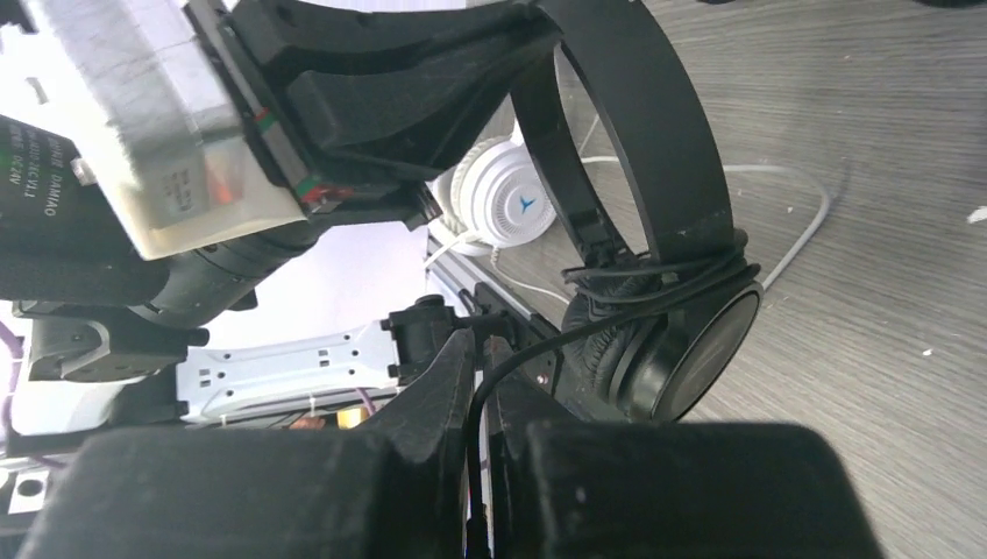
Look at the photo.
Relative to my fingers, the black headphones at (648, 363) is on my right.
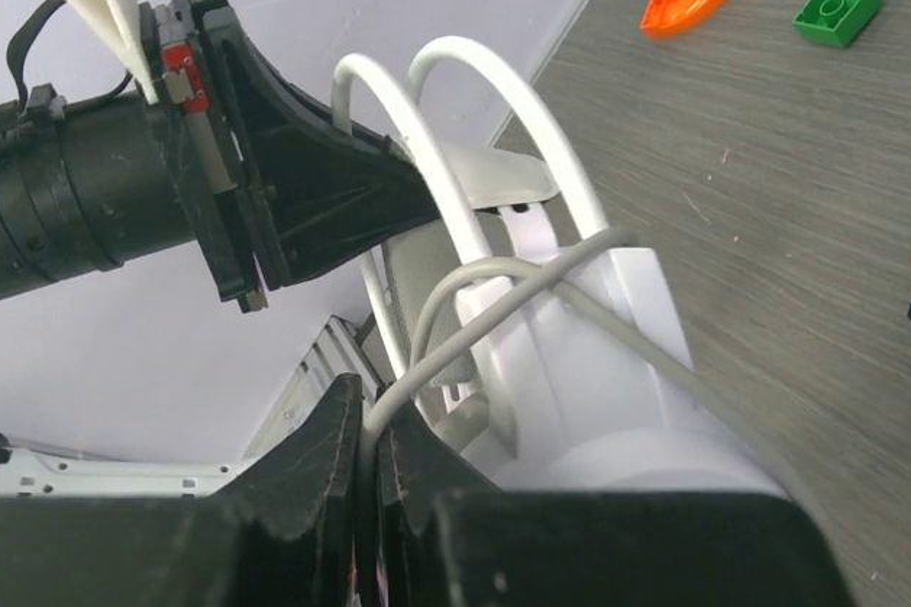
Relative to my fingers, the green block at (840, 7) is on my right.
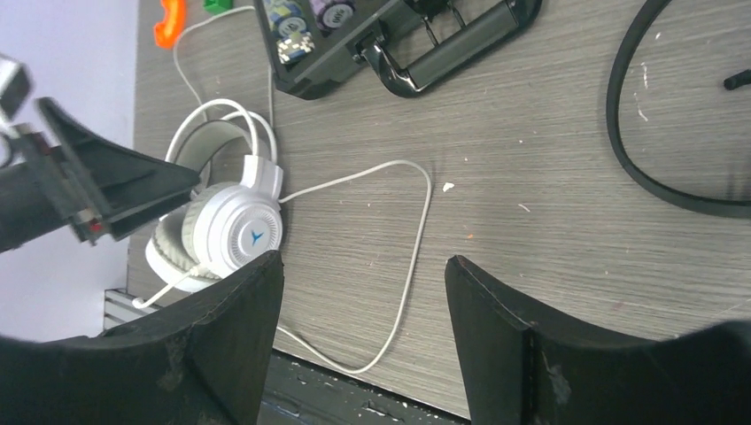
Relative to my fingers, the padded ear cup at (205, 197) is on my left.
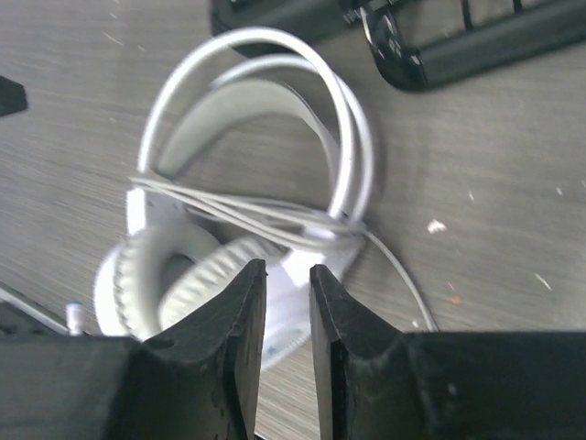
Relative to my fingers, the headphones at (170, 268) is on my left.
